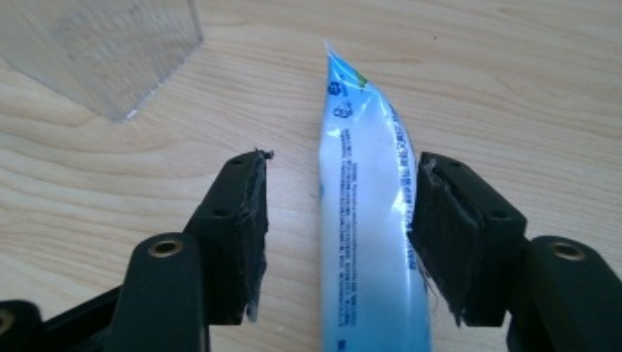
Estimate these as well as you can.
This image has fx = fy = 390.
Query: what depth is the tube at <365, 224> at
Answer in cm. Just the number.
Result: 14.6
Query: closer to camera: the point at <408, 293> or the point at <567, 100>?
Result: point at <408, 293>
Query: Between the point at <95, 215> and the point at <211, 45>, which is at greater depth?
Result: point at <211, 45>
